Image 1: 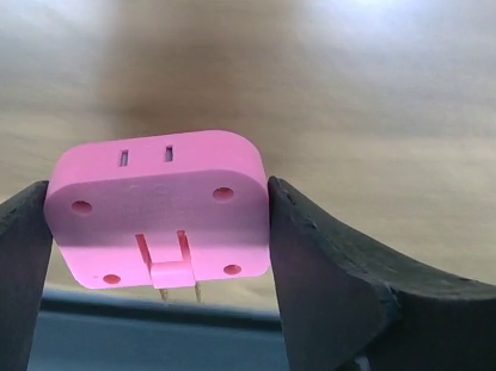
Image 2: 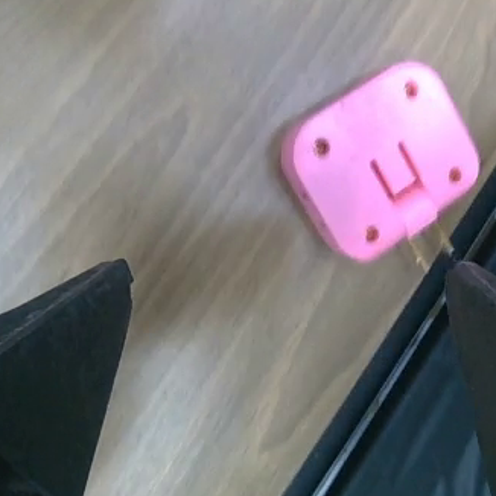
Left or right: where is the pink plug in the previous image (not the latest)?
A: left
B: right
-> A
